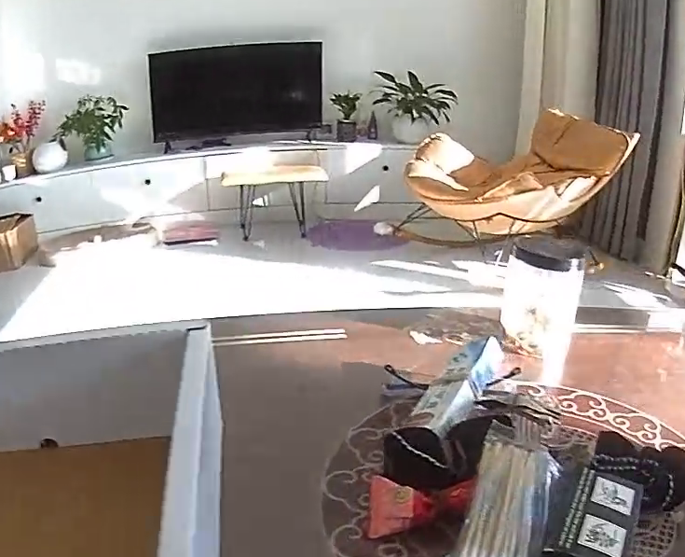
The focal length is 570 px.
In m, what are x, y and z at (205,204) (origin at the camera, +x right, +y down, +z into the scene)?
(-0.719, -0.417, 3.017)

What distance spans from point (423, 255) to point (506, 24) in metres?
1.58

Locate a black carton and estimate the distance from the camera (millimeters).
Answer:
[593,547], 308 millimeters

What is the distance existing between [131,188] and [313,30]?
1291mm

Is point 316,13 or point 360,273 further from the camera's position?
point 316,13

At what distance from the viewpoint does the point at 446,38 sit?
3040 mm

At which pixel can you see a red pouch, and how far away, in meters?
[411, 505], 0.364 meters

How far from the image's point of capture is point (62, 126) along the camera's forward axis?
2911 millimetres

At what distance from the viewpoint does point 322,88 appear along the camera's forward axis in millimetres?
3076

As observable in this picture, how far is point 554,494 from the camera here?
356 millimetres

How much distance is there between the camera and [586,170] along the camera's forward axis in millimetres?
2308

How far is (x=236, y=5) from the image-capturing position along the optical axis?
9.507 feet

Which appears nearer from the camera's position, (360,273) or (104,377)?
(104,377)

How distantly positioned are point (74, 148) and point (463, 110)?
2.17m

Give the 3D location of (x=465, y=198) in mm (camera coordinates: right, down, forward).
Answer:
(448, -312, 2102)

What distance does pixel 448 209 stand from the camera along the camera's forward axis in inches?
85.74

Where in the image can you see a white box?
(187, 547)

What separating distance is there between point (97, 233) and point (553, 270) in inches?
109.22

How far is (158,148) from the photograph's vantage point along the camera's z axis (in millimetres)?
3058

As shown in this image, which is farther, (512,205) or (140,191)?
(140,191)
